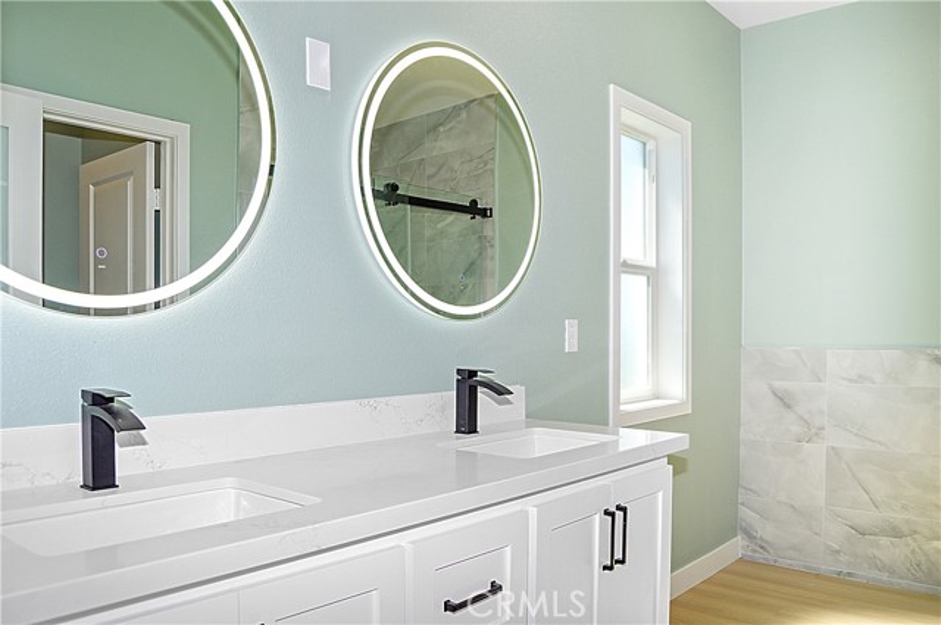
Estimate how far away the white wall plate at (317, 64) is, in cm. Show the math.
Edges: (317, 39), (318, 89)
True span ≈ 12.1 cm
Span in pixels = √((318 - 317)² + (89 - 39)²) = 50 px
Focal length ≈ 710 px
Distance from the camera = focal length · true span / span in pixels = 710 · 12.1 / 50 = 171.8 cm
